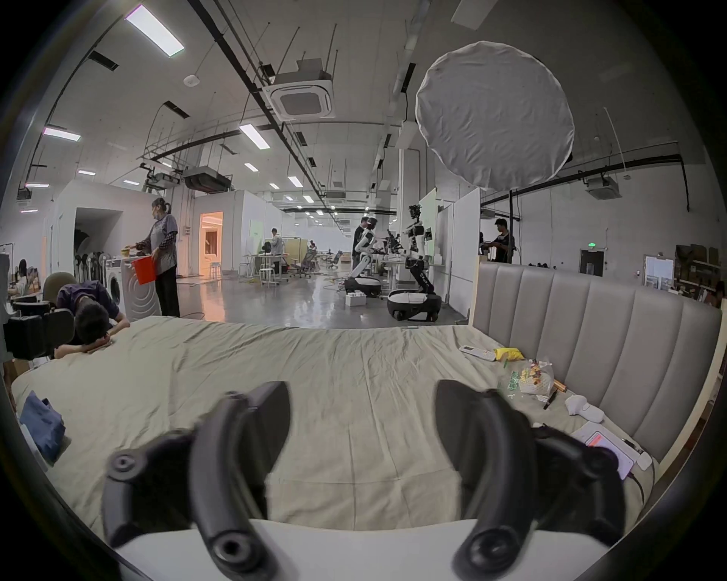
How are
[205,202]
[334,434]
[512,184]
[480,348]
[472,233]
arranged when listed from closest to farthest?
1. [334,434]
2. [480,348]
3. [512,184]
4. [472,233]
5. [205,202]

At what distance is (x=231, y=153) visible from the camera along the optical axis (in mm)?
5293

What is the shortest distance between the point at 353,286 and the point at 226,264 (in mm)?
4972

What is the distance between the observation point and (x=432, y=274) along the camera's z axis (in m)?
4.116

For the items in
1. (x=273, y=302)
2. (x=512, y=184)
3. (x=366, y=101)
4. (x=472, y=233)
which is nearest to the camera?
(x=512, y=184)

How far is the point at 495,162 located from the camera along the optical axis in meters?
0.864

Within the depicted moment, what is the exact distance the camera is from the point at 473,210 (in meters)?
2.457

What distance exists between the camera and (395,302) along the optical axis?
2722mm

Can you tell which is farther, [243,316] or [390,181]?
[390,181]

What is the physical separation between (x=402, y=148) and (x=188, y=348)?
5465 millimetres

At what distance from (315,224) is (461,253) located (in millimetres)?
5367

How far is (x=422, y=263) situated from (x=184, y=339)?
8.420 ft

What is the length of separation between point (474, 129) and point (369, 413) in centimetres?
127.8

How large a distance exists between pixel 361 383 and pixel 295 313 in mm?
2700

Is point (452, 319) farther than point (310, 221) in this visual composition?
No

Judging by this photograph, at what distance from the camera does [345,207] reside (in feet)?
23.563

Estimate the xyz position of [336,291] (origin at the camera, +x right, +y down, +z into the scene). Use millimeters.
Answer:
(-597, 12, 4732)

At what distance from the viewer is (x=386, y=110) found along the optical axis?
14.063 ft

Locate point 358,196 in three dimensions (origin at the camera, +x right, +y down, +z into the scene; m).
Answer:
(-0.209, -3.427, 7.323)

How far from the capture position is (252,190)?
672.5 centimetres

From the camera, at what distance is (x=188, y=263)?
582.6 cm

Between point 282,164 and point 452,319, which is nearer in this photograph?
point 452,319

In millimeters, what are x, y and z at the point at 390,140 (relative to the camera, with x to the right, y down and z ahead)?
(827, -4714, 5645)
